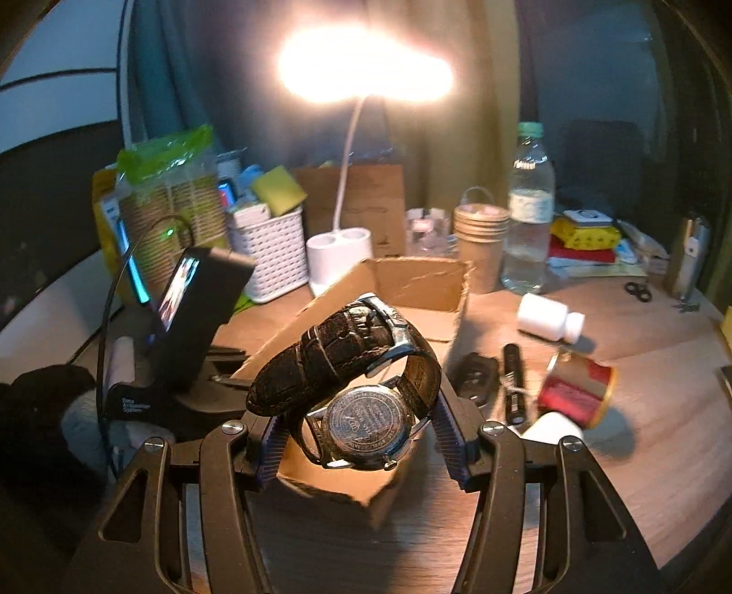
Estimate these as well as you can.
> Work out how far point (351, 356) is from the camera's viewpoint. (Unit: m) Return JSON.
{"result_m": 0.071}
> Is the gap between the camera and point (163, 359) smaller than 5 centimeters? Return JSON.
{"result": false}
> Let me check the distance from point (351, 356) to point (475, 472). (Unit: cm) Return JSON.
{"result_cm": 4.9}
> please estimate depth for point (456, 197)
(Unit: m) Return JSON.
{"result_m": 0.475}
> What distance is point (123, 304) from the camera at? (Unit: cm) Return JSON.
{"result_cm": 39.6}
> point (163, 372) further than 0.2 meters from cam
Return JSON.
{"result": false}
